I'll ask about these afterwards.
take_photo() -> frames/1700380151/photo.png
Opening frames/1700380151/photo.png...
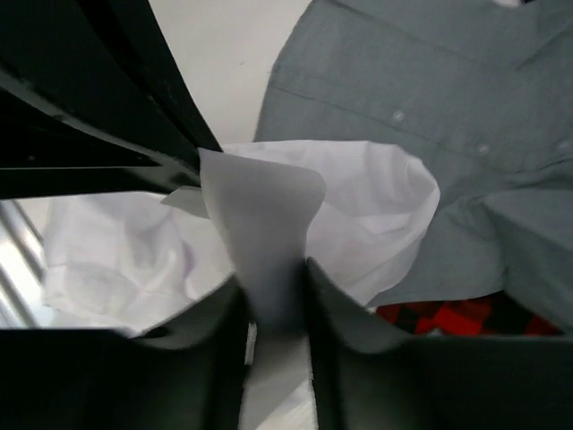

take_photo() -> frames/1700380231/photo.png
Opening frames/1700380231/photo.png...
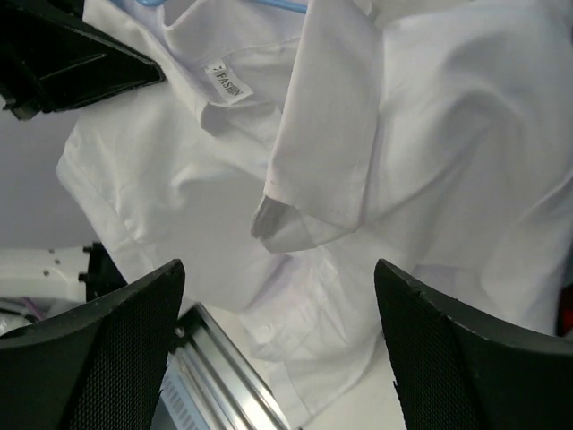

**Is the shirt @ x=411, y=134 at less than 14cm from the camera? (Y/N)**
N.

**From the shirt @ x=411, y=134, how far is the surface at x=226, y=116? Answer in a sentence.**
As the crow flies, the shirt @ x=411, y=134 to the surface at x=226, y=116 is 10.8cm.

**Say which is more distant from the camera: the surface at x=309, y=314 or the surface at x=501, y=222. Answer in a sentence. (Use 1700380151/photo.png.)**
Checking the surface at x=309, y=314 against the surface at x=501, y=222, the farther from the camera turns out to be the surface at x=501, y=222.

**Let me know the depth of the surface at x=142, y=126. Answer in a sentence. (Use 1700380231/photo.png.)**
The distance between the lens and the surface at x=142, y=126 is 25.1cm.

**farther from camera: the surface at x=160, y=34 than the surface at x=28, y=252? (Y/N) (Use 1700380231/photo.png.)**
N.

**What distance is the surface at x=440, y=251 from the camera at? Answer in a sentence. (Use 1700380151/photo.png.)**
The depth of the surface at x=440, y=251 is 32.4cm.

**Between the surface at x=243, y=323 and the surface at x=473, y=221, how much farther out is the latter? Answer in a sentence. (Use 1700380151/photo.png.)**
The difference in camera distance, the surface at x=473, y=221 minus the surface at x=243, y=323, is 19.7cm.

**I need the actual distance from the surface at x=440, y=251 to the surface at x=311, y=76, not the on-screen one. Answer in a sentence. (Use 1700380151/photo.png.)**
The distance separating the surface at x=440, y=251 and the surface at x=311, y=76 is roughly 22.7cm.

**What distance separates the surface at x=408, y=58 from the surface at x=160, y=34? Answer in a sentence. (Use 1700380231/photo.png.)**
A string stretched from the surface at x=408, y=58 to the surface at x=160, y=34 would measure 13.9cm.

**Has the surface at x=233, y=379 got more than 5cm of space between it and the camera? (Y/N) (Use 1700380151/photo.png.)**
Y.

